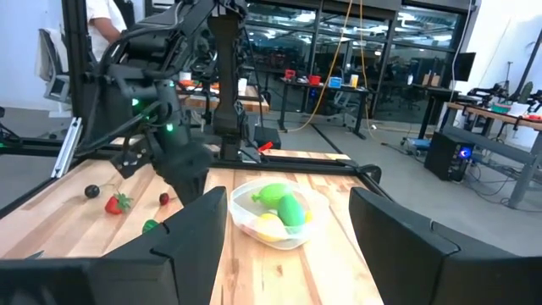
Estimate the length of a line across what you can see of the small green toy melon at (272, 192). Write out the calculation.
True size ≈ 5.6 cm
Endpoints: (263, 203), (282, 183)
Size in pixels = √((282 - 263)² + (203 - 183)²) = 28 px
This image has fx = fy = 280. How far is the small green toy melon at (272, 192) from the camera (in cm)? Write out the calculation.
Distance from the camera = focal length · true size / size in pixels = 280 · 5.6 / 28 = 56.0 cm
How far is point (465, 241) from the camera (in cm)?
6.5
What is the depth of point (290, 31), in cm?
429.9
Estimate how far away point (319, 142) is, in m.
3.890
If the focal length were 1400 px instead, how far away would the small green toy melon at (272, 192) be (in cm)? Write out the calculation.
Distance from the camera = focal length · true size / size in pixels = 1400 · 5.6 / 28 = 280.0 cm
